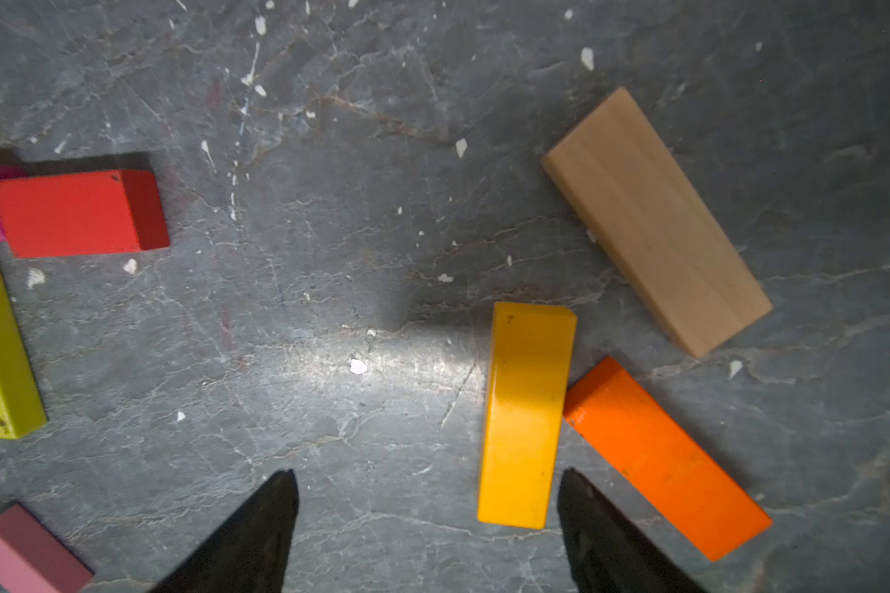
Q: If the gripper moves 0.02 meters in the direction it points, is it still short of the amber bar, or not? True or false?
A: True.
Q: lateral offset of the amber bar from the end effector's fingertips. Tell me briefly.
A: 0.035 meters right to line up with the amber bar.
